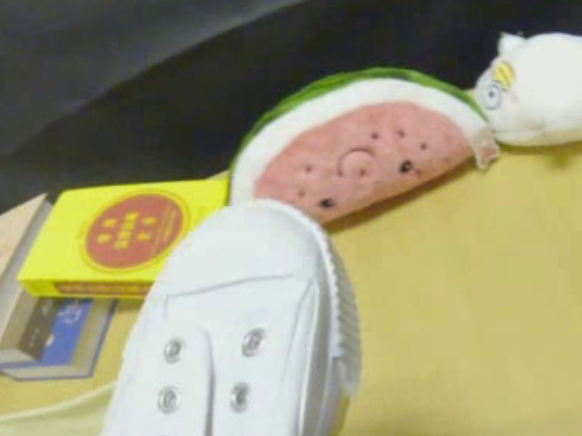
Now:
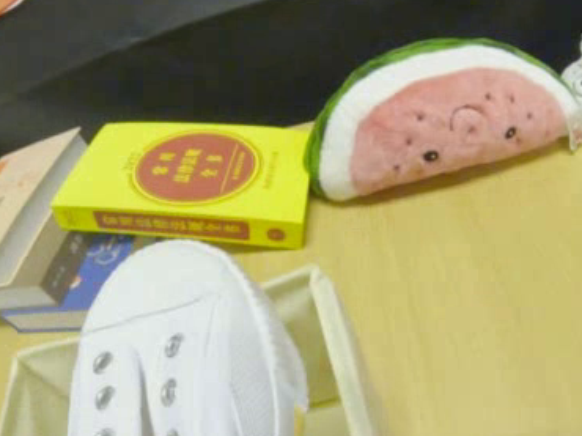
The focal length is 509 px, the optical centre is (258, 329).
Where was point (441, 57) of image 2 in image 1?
[328, 100]
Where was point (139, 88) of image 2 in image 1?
[100, 144]
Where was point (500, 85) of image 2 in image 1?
[388, 121]
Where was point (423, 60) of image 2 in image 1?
[311, 107]
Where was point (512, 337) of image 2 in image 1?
[394, 377]
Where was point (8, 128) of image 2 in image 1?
out of view
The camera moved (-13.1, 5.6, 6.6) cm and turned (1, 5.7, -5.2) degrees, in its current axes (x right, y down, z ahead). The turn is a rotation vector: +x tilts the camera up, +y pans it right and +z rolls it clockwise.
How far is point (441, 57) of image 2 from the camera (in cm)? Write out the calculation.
Match in image 1: (328, 100)
Lens distortion: too large to triangulate
Depth ~ 40.0 cm
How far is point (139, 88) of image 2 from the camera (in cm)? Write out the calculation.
Match in image 1: (100, 144)
Lens distortion: too large to triangulate
Depth ~ 66.3 cm
